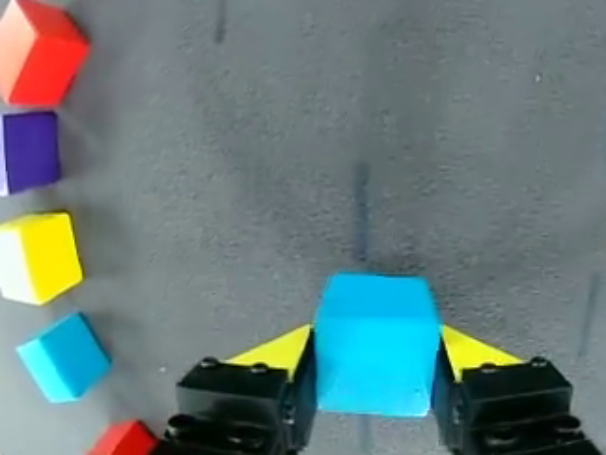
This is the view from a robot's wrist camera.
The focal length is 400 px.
Operator: Is the camera closer to pixel (123, 349) than to pixel (532, 135)?
Robot: no
Operator: camera to pixel (280, 330) distance pls
Robot: Close to 13.8 centimetres.
Operator: does pixel (603, 64) exceed 4 centimetres in distance from the camera
Robot: yes
Operator: Estimate the camera's range to pixel (97, 304).
Robot: About 15.8 centimetres.
Operator: Camera distance of pixel (444, 263)?
Robot: It's about 11.9 centimetres away.
Operator: From where this photo was taken, how far away is pixel (495, 174)?
Robot: Close to 10.8 centimetres.
